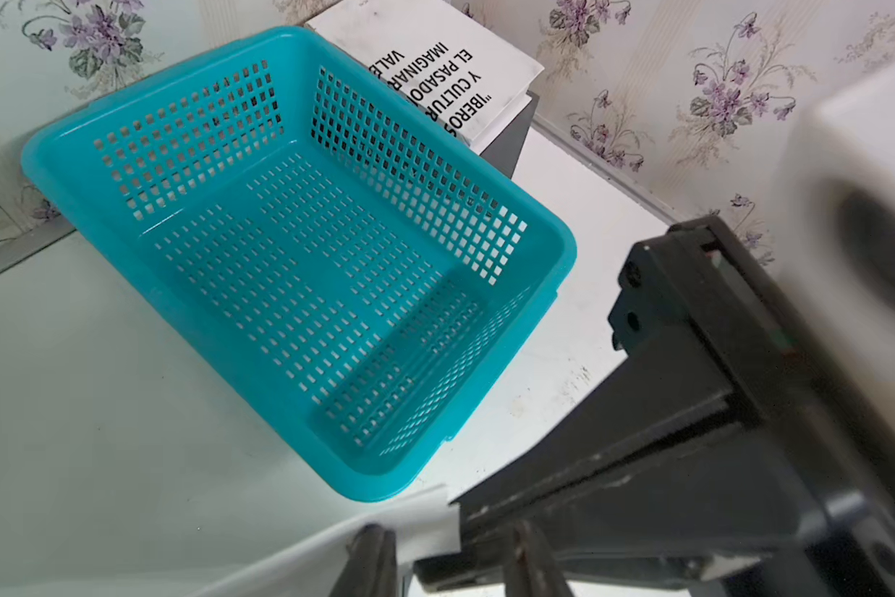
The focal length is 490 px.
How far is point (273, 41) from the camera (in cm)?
45.5
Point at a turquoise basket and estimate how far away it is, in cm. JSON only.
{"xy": [354, 268], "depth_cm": 46.2}
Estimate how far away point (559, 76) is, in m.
0.685
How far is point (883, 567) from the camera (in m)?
0.096
